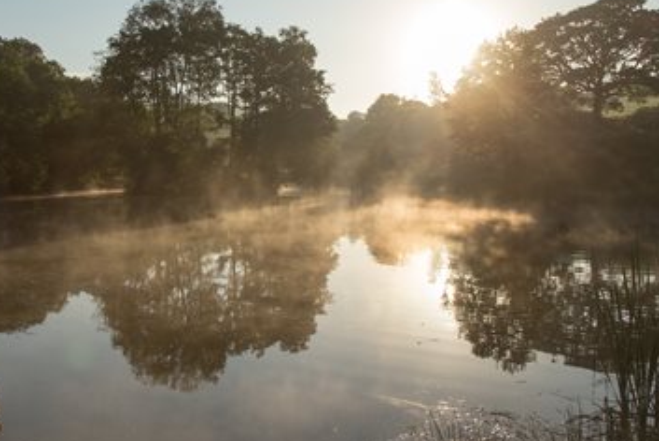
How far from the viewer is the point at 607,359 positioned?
8.57 m

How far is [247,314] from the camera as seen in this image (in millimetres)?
15773

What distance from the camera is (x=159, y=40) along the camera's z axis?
51908 mm

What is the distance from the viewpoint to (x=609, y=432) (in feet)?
24.7

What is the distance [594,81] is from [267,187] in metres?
26.6

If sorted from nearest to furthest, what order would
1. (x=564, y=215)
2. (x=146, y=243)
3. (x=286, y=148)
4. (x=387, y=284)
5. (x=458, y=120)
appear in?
1. (x=387, y=284)
2. (x=146, y=243)
3. (x=564, y=215)
4. (x=458, y=120)
5. (x=286, y=148)

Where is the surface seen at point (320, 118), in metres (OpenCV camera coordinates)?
(-0.91, -9.12, 59.77)

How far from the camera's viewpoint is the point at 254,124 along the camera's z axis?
190 feet

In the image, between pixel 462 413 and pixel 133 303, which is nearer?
pixel 462 413

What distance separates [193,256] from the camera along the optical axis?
939 inches

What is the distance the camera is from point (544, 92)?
4628 cm

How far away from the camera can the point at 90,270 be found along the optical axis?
2101 centimetres

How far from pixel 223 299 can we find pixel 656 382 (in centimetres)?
1167

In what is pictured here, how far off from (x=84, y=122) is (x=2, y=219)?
15.3 metres

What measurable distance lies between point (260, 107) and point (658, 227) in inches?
1415

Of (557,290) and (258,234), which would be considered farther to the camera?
(258,234)

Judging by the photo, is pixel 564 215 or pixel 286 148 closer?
pixel 564 215

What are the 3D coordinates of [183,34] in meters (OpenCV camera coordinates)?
(-11.80, -15.04, 52.81)

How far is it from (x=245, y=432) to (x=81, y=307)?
8726mm

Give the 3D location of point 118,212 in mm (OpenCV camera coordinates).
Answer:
(-13183, -522, 40728)

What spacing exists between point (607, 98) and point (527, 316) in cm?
3794

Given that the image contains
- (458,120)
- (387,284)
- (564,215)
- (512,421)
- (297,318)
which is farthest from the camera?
(458,120)

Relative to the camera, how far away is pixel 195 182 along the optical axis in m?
52.7
